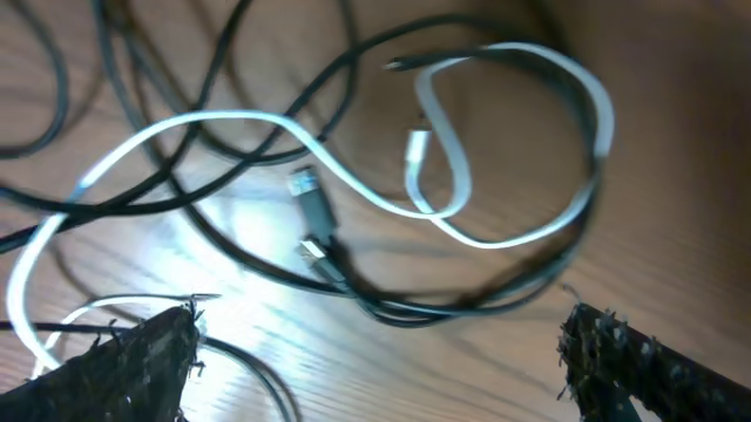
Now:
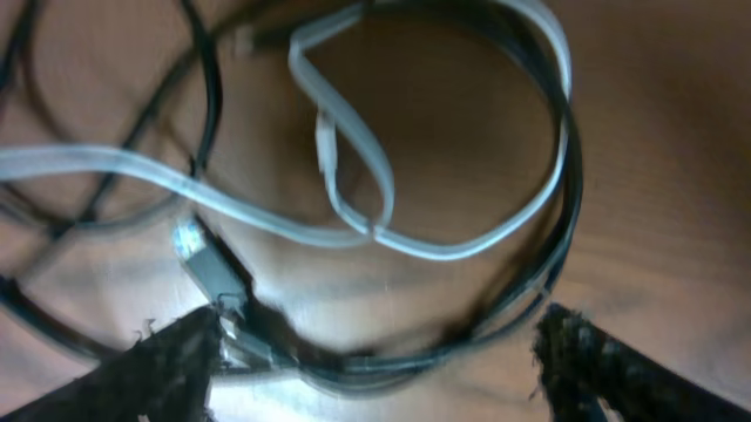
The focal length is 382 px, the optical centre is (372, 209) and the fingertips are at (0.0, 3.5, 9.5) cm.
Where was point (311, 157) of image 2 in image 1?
[399, 146]
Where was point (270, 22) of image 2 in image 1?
[407, 47]
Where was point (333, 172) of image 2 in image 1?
[416, 164]
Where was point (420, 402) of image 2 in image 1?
[428, 340]
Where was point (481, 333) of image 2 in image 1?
[485, 306]
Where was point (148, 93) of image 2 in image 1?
[307, 80]
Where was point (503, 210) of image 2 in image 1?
[526, 225]
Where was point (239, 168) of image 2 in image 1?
[350, 142]
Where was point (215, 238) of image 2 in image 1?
[320, 184]
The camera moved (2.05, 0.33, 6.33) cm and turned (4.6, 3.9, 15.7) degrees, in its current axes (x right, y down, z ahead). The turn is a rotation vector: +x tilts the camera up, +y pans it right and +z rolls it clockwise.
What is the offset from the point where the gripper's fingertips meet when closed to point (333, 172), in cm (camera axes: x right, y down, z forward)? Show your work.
Match in image 1: (416, 164)
Lens distortion: small
Corrected for the turn = (416, 164) rotated by (-4.6, -3.9, -15.7) degrees = (380, 188)
Disparity in x = 380 − 333 = 47 px
Pixels from centre = 380 − 372 = 8 px
Depth = (focal length × move right − pixels from centre × move ahead) / disparity = (382 × 2.05 − 8 × 6.33) / 47 = (783.1 − 50.64) / 47 = 732.46 / 47 = 15.6 cm
Right of the camera = (x − centre x) × depth / focal length = (333 − 372) × 15.6 / 382 = -1.6 cm
Down from the camera = (y − centre y) × depth / focal length = (172 − 209) × 15.6 / 382 = -1.5 cm
From the fingertips = (right, down, depth) − fingertips = (-1.6, -1.5, 15.6) − (0.0, 3.5, 9.5) = (-1.6, -5.0, 6.1) cm
Between the fingers? no
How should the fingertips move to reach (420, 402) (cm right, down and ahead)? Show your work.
Match in image 1: (428, 340)
Lens distortion: small
Corrected for the turn = (428, 340) rotated by (-4.6, -3.9, -15.7) degrees = (441, 356)
Disparity in y = 356 − 402 = -46 px
Pixels from centre = 356 − 209 = 147 px
Depth = (focal length × move down − pixels from centre × move ahead) / disparity = (382 × 0.33 − 147 × 6.33) / (-46) = (126.06 − 930.51) / (-46) = -804.45 / (-46) = 17.5 cm
Right of the camera = (x − centre x) × depth / focal length = (420 − 372) × 17.5 / 382 = 2.2 cm
Down from the camera = (y − centre y) × depth / focal length = (402 − 209) × 17.5 / 382 = 8.8 cm
From the fingertips = (right, down, depth) − fingertips = (2.2, 8.8, 17.5) − (0.0, 3.5, 9.5) = (2.2, 5.3, 8.0) cm
Between the fingers? no
